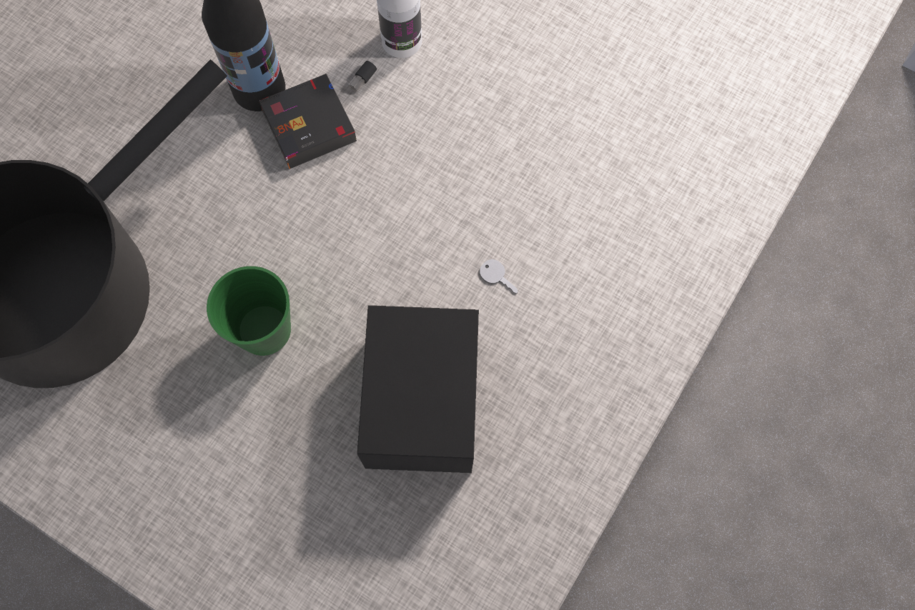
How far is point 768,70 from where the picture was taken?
42.06 inches

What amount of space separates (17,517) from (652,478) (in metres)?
1.121

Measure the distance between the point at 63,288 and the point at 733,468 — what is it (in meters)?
1.189

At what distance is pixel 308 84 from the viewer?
3.371 ft

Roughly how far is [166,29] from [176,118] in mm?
237

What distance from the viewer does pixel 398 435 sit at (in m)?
0.842

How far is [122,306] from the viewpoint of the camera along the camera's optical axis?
2.970 ft

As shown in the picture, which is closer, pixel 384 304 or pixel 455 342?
pixel 455 342

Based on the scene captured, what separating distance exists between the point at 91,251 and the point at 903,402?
4.699 ft

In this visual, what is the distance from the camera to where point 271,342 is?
2.964ft

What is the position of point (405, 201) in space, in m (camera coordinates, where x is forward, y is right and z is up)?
(1.012, -0.056, 0.112)

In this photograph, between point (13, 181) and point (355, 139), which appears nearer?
point (13, 181)

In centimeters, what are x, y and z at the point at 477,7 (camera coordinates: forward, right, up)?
(109.2, 2.3, 34.7)

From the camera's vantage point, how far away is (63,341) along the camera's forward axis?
84.6 cm

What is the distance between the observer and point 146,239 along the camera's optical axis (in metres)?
0.996

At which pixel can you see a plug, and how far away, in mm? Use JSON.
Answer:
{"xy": [362, 76], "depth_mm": 1046}

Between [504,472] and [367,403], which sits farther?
[504,472]

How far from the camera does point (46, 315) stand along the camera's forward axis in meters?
0.964
